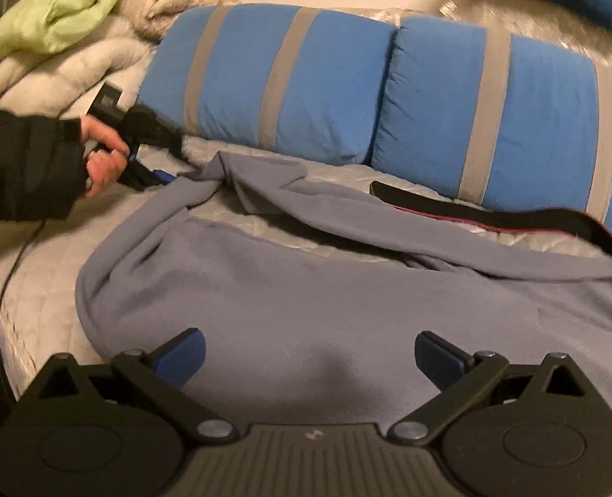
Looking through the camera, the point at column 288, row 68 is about 58 centimeters away.
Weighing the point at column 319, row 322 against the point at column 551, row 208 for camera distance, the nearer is the point at column 319, row 322.
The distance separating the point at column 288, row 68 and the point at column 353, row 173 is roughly 25 centimeters.
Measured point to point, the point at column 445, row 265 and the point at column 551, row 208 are 27 centimeters apart.
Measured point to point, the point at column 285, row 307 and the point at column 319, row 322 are 3 centimeters apart.
